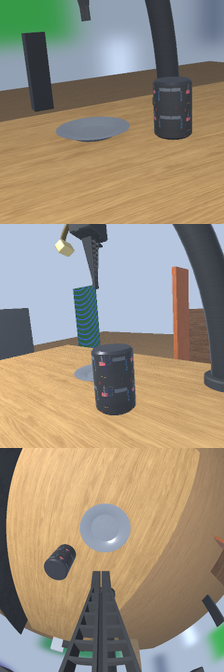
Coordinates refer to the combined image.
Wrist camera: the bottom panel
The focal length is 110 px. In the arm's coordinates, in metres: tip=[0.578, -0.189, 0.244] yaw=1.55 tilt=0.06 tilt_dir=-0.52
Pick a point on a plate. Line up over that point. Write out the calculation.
Plate: pixel (105, 528)
Spot straight below the gripper: (103, 528)
Error right in the image ≈ 0.005 m
Error up in the image ≈ 0.003 m
Image right, in the arm's axes = (cos(yaw), sin(yaw)) = (cos(1.55), sin(1.55)) = (0.021, 1.000)
Image up, in the arm's axes = (-sin(yaw), cos(yaw)) = (-1.000, 0.021)
Move = error right × image right + error up × image up = 0.005 × (0.021, 1.000) + 0.003 × (-1.000, 0.021) = (-0.003, 0.005) m
New position = tip + move = (0.578, -0.189) + (-0.003, 0.005) = (0.575, -0.184) m
Length of the move = √((-0.003)² + 0.005²) = 0.006 m
Lined up to begin with (within 0.02 m)? 0.006 < 0.02, so yes
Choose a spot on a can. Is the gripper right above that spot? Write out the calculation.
Can: pixel (60, 562)
Spot straight below the gripper: (103, 528)
Error right in the image ≈ -0.111 m
Error up in the image ≈ -0.059 m
Image right, in the arm's axes = (cos(yaw), sin(yaw)) = (cos(1.55), sin(1.55)) = (0.021, 1.000)
Image up, in the arm's axes = (-sin(yaw), cos(yaw)) = (-1.000, 0.021)
Move = error right × image right + error up × image up = -0.111 × (0.021, 1.000) + (-0.059) × (-1.000, 0.021) = (0.057, -0.112) m
New position = tip + move = (0.578, -0.189) + (0.057, -0.112) = (0.635, -0.301) m
Length of the move = √(0.057² + (-0.112)²) = 0.126 m
Lined up (within 0.02 m)? 0.126 ≥ 0.02, so no
